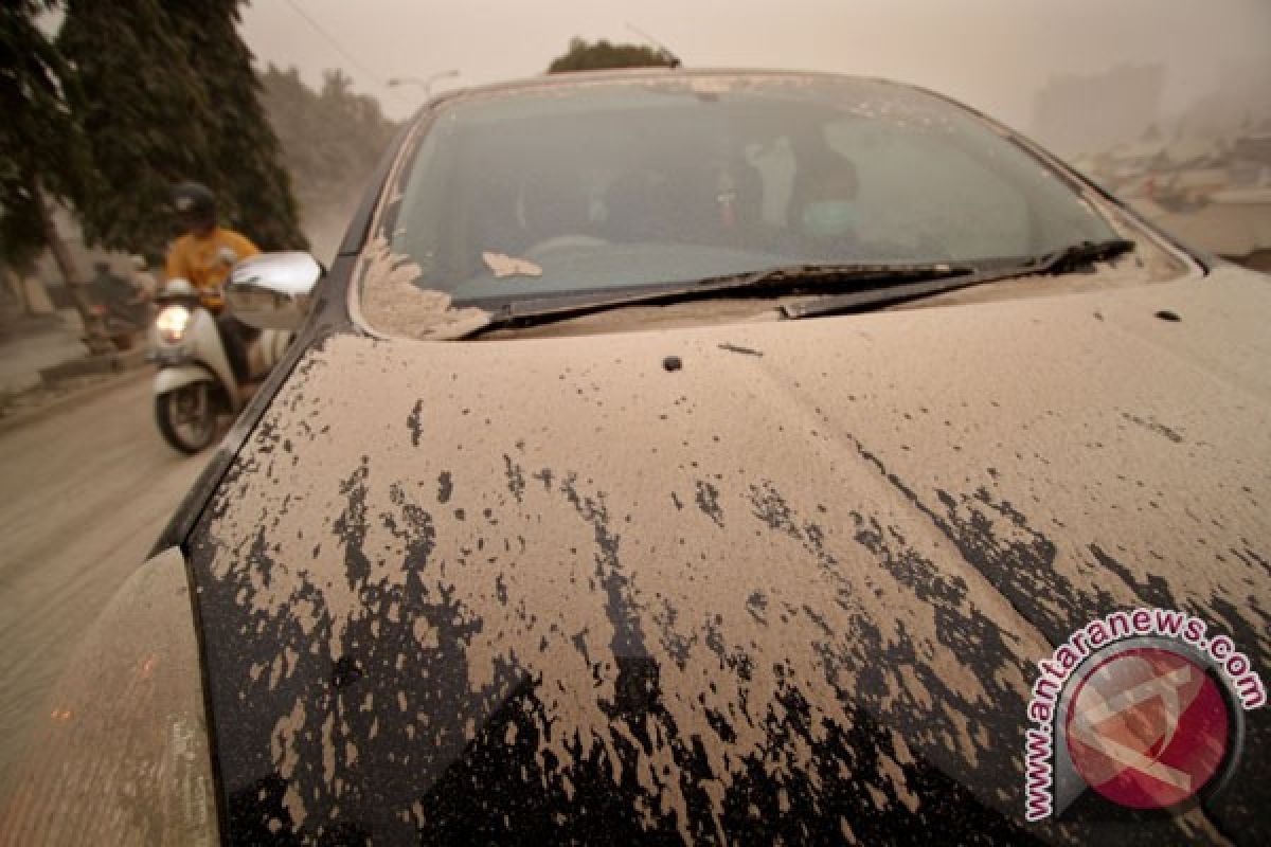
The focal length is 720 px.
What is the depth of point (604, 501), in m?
0.98
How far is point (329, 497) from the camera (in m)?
1.01
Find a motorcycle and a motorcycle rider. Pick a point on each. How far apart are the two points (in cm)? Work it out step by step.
Motorcycle: pixel (201, 367), depth ≈ 369.1 cm
Motorcycle rider: pixel (210, 265), depth ≈ 403.8 cm
Difference in the image plane ≈ 62.3 cm
Depth difference = 403.8 - 369.1 = 34.7 cm
Distance = sqrt(difference in the image plane^2 + depth difference^2) = sqrt(62.3^2 + 34.7^2) = 71.3 cm
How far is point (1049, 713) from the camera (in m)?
0.79
